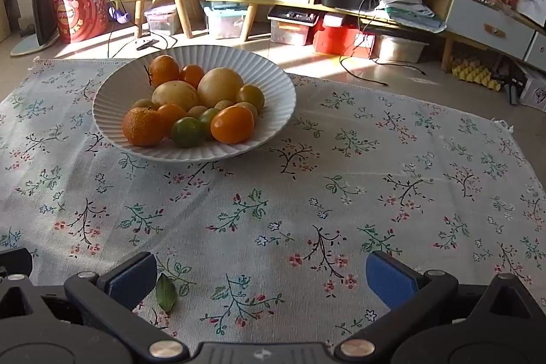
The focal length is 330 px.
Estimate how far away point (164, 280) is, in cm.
21.6
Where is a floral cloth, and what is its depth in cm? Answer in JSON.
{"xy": [265, 237], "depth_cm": 24.8}
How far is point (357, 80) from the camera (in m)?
1.063
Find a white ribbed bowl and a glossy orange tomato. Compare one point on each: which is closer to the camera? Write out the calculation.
White ribbed bowl: pixel (127, 86), depth ≈ 33.3 cm
Glossy orange tomato: pixel (233, 125), depth ≈ 26.5 cm
Depths: 26.5 < 33.3
Closer: glossy orange tomato
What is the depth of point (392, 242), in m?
0.254
